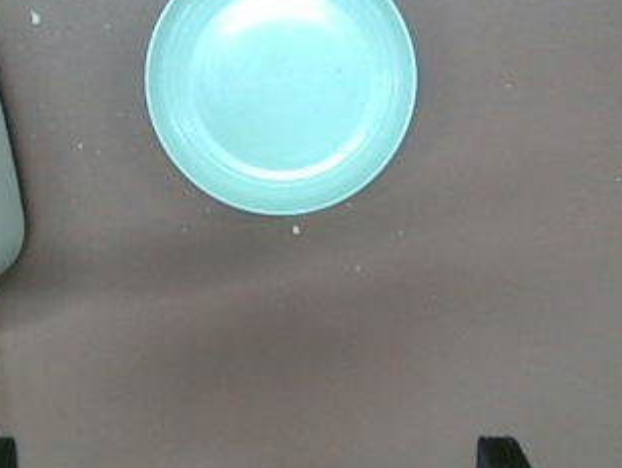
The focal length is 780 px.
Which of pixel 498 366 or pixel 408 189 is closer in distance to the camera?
pixel 408 189

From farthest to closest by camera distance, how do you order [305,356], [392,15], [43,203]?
[305,356], [43,203], [392,15]

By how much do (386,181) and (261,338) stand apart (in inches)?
6.32

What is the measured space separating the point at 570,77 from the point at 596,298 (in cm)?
18.2

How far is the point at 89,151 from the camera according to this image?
1.936 ft

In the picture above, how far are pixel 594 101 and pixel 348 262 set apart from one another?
0.23m

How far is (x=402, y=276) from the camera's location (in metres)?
0.63

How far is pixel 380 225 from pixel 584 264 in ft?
0.56

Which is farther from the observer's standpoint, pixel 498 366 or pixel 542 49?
pixel 498 366

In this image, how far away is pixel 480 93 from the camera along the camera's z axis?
1.957 ft

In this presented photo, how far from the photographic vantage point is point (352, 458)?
0.67m

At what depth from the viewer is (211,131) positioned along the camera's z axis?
1.917 feet

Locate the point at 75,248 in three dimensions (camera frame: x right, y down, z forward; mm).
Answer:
(-185, 10, 609)

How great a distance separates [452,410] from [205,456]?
0.21 metres

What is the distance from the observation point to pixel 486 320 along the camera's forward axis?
2.109 feet

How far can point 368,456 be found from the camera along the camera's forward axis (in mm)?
666

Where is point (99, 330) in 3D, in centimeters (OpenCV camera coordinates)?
(-16.9, 7.6, 62.6)

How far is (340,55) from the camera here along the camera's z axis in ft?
1.89

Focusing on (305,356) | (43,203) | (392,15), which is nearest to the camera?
(392,15)

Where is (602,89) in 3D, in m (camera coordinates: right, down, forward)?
(0.228, -0.113, 0.601)

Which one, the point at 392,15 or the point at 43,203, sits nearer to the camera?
the point at 392,15

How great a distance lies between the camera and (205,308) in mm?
627

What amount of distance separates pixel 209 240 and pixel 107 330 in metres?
0.11
